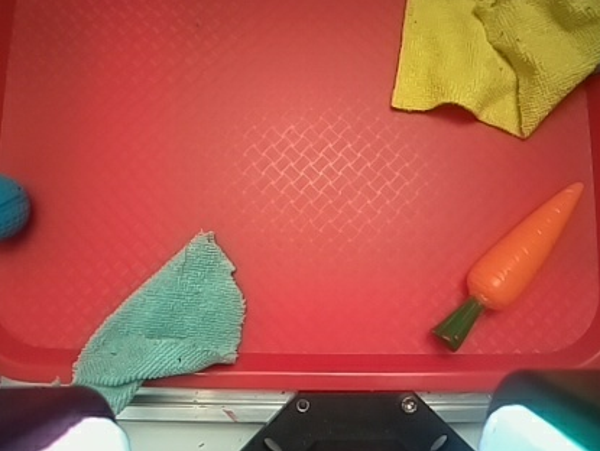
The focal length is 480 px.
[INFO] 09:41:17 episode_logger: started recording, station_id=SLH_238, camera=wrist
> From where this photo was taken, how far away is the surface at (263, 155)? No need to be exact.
~34 cm.
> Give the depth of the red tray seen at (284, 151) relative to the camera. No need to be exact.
~34 cm.
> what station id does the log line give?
SLH_238
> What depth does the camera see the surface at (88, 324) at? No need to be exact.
~32 cm.
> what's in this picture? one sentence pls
A red tray seen from above with a toy carrot, a yellow cloth, a teal cloth and part of a blue round object at the left edge, with the gripper at the bottom of the view.
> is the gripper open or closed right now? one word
Open
